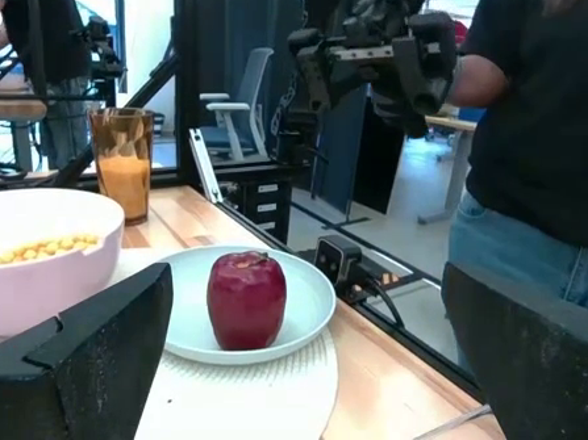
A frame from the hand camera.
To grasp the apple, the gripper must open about 61 millimetres.
